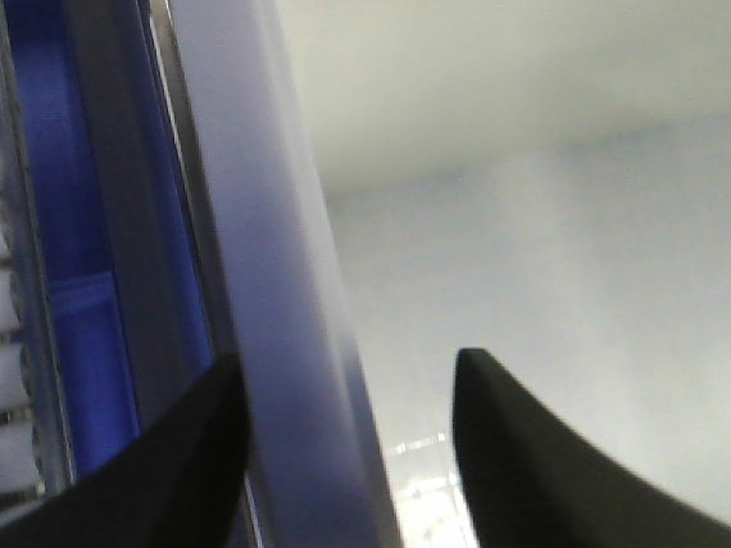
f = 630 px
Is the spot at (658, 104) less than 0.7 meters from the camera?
Yes
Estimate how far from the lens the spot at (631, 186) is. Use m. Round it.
Approximately 0.34 meters
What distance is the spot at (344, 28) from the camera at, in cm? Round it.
Approximately 19 centimeters
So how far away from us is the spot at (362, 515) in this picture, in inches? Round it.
Approximately 4 inches
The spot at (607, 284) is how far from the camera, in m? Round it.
Approximately 0.33 meters
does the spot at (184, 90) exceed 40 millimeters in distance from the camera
Yes
